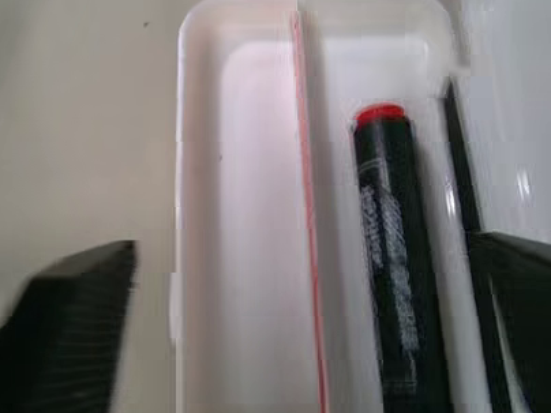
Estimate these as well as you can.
Say the depth of pixel column 107, row 120.
1. 0.05 m
2. 0.03 m
3. 0.18 m
4. 0.10 m
3. 0.18 m
I want to know how far pixel column 486, row 213 is from the camera.
1. 0.08 m
2. 0.04 m
3. 0.16 m
4. 0.02 m
3. 0.16 m
Give me the range from the camera to pixel column 299, row 292.
1. 0.11 m
2. 0.17 m
3. 0.25 m
2. 0.17 m
Not the pixel distance, the real one: how far is pixel column 267, row 265 from pixel column 107, row 120?
1. 0.04 m
2. 0.07 m
2. 0.07 m
